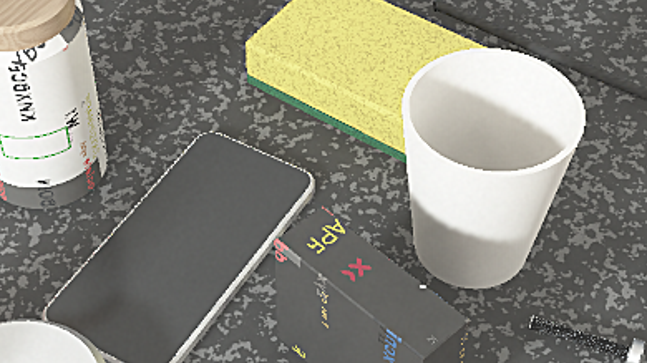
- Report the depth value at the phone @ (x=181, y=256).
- 63.1 centimeters
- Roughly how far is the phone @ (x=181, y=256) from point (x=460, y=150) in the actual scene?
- 14.7 centimeters
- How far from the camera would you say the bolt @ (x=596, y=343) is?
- 59.7 centimeters
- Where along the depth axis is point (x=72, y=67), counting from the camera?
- 60.0 centimeters
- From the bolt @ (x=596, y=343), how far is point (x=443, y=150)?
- 11.9 centimeters
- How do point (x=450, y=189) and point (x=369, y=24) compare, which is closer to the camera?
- Point (x=450, y=189)
